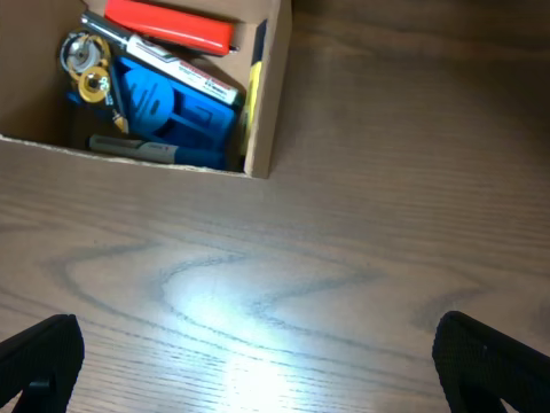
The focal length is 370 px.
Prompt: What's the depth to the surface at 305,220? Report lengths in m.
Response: 0.320

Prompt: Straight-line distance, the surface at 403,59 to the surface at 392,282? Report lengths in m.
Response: 0.185

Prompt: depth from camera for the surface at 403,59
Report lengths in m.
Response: 0.308

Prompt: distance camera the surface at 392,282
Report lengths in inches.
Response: 12.5

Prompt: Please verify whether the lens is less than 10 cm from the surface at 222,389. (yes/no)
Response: No

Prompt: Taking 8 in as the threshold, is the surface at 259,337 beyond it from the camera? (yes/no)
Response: Yes

